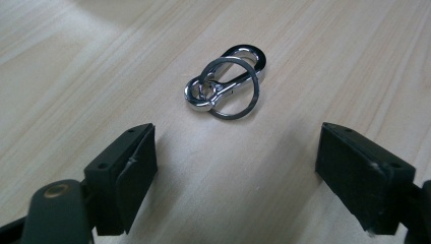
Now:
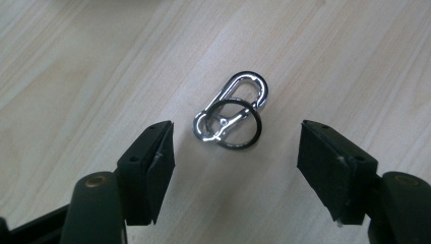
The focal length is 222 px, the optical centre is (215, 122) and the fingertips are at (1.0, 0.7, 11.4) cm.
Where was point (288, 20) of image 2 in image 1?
[285, 8]
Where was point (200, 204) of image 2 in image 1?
[188, 181]
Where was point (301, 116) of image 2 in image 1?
[302, 91]
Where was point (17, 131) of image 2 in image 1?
out of view
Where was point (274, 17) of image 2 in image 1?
[272, 5]
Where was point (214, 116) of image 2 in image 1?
[208, 81]
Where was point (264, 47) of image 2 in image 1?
[262, 28]
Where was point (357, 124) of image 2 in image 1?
[365, 101]
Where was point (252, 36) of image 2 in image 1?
[250, 18]
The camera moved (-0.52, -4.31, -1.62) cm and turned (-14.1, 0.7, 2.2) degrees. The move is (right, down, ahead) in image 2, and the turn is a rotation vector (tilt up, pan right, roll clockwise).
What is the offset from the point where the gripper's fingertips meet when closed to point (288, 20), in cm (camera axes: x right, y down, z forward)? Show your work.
Same point in image 1: (285, 8)
Lens distortion: small
With the camera's turn undone = (285, 8) rotated by (14.1, -0.7, -2.2) degrees = (288, -75)
Parallax in y = -75 − 20 = -95 px
Pixels from centre = -75 − 122 = -197 px
Depth = (focal length × move down − pixels from centre × move ahead) / parallax = (222 × (-4.31) − (-197) × (-1.62)) / (-95) = (-956.82 − 319.14) / (-95) = -1275.96 / (-95) = 13.4 cm
Right of the camera = (x − centre x) × depth / focal length = (288 − 215) × 13.4 / 222 = 4.4 cm
Down from the camera = (y − centre y) × depth / focal length = (20 − 122) × 13.4 / 222 = -6.2 cm
From the fingertips = (right, down, depth) − fingertips = (4.4, -6.2, 13.4) − (1.0, 0.7, 11.4) = (3.4, -6.9, 2.0) cm
Would closing now pinch that exact spot? no
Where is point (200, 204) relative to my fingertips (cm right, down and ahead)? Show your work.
Same point in image 1: (188, 181)
Lens distortion: small
With the camera's turn undone = (188, 181) rotated by (14.1, -0.7, -2.2) degrees = (187, 126)
Parallax in y = 126 − 204 = -78 px
Pixels from centre = 126 − 122 = 4 px
Depth = (focal length × move down − pixels from centre × move ahead) / parallax = (222 × (-4.31) − 4 × (-1.62)) / (-78) = (-956.82 − (-6.48)) / (-78) = -950.34 / (-78) = 12.2 cm
Right of the camera = (x − centre x) × depth / focal length = (200 − 215) × 12.2 / 222 = -0.8 cm
Down from the camera = (y − centre y) × depth / focal length = (204 − 122) × 12.2 / 222 = 4.5 cm
From the fingertips = (right, down, depth) − fingertips = (-0.8, 4.5, 12.2) − (1.0, 0.7, 11.4) = (-1.8, 3.8, 0.8) cm
Would closing now pinch that exact spot? no
